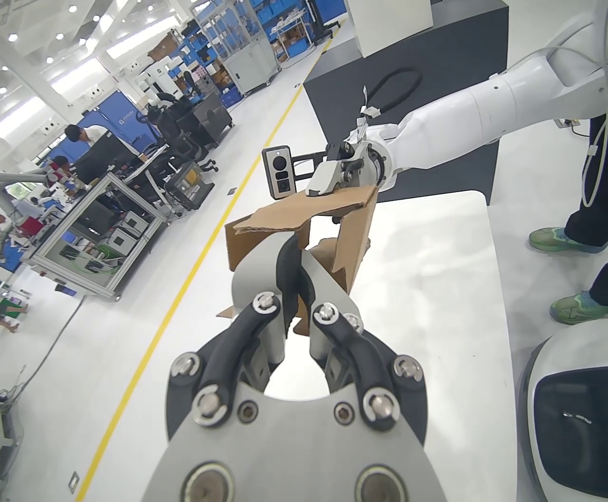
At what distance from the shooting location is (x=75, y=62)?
5.514 m

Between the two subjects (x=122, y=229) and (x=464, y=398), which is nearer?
(x=464, y=398)

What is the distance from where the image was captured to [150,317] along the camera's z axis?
6.775 feet

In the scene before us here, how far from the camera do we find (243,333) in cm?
8.6

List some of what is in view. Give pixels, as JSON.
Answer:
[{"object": "carton", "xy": [353, 232]}]

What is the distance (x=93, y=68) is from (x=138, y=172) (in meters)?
6.771

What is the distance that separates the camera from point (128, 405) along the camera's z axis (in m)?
1.594

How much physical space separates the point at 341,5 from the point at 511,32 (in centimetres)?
540.1

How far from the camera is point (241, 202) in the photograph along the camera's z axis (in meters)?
2.471

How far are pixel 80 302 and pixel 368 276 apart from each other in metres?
4.204

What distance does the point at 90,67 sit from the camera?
5.781m

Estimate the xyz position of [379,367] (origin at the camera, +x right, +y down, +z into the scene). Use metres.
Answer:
(0.027, 0.037, 0.073)

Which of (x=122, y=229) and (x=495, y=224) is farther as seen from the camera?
(x=122, y=229)

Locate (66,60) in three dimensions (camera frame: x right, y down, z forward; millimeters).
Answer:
(-6276, -5284, 5365)

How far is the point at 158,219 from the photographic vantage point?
2.940m

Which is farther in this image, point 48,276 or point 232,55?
point 232,55

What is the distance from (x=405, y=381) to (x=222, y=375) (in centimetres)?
5.9

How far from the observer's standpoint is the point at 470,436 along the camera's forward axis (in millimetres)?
318
